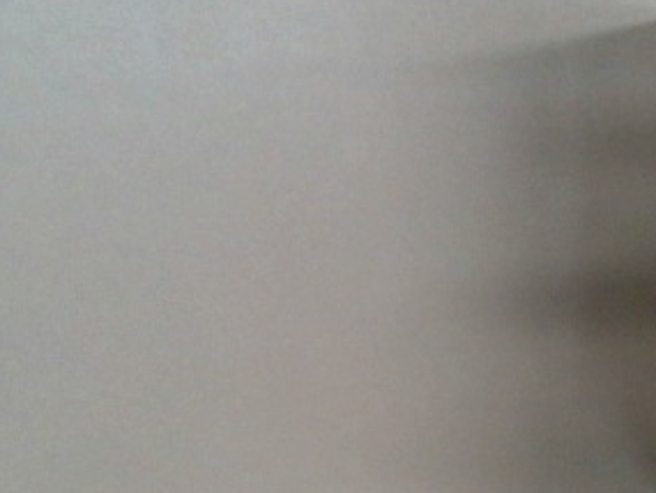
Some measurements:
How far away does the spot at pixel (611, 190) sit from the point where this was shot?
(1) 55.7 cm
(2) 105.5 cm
(1) 55.7 cm

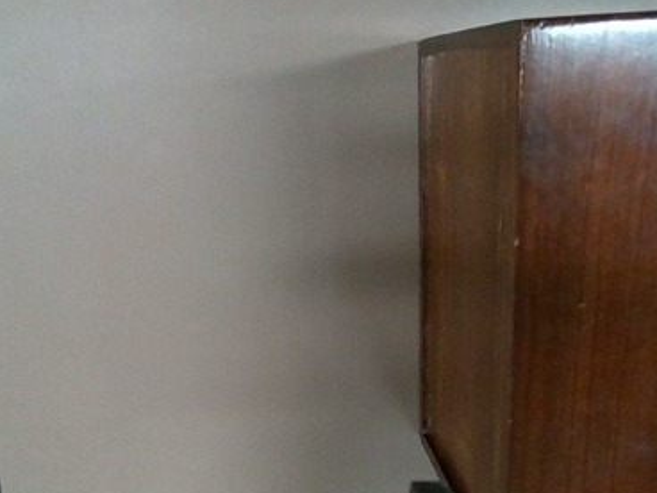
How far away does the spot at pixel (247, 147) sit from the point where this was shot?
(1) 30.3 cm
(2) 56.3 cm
(2) 56.3 cm

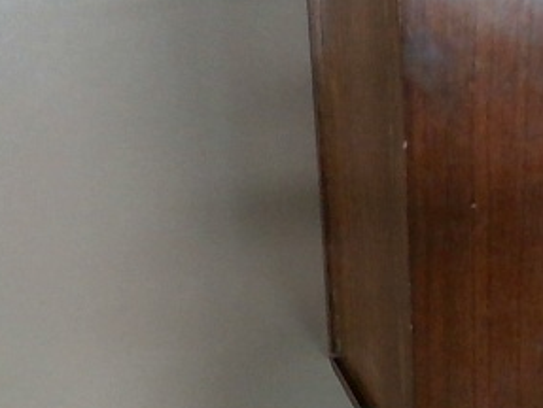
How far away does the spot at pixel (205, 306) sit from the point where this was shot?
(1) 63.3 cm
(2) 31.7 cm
(1) 63.3 cm

